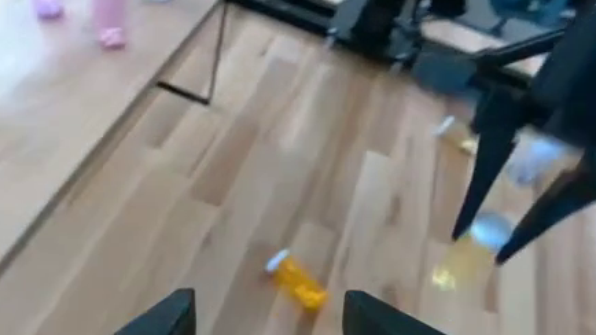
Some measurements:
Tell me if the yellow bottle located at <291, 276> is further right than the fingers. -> yes
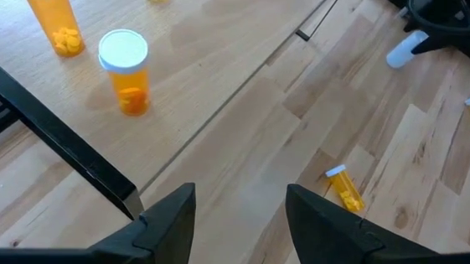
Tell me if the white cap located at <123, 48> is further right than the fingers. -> no
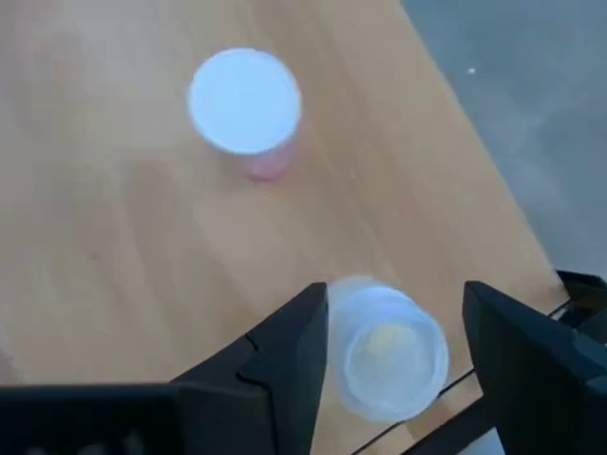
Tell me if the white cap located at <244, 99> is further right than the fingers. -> no
